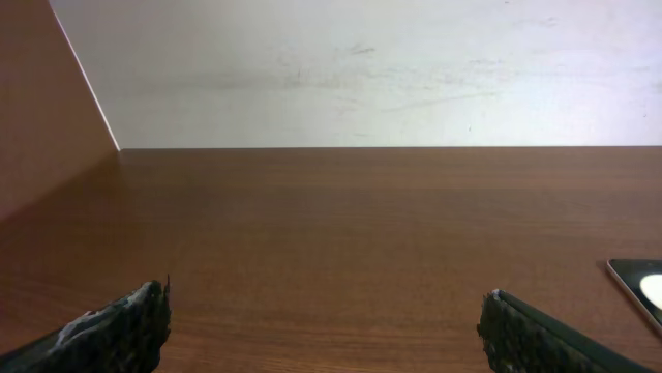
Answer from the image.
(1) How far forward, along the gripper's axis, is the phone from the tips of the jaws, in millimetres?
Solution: 177 millimetres
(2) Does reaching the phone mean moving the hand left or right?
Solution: Right
